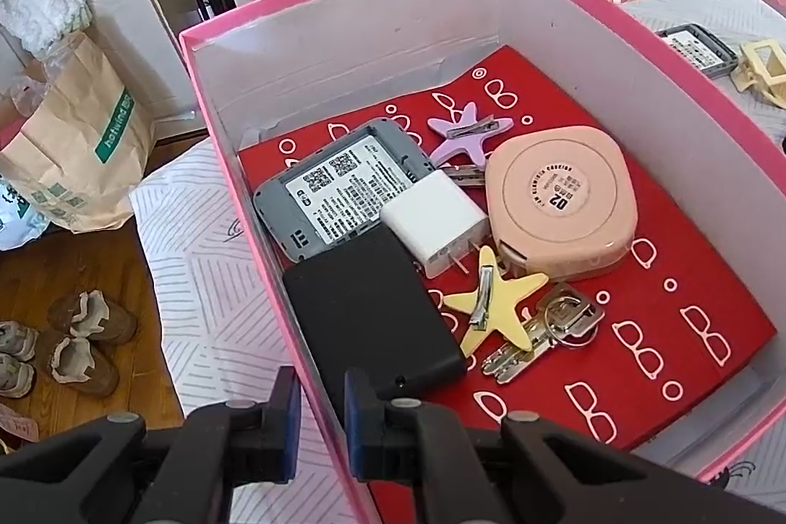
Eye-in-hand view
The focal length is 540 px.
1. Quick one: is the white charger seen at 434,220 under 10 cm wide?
Yes
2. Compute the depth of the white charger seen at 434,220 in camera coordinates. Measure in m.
0.267 m from the camera.
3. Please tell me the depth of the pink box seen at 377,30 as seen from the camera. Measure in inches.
Approximately 12.0 in.
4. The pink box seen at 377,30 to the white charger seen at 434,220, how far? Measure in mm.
It comes to 126 mm.
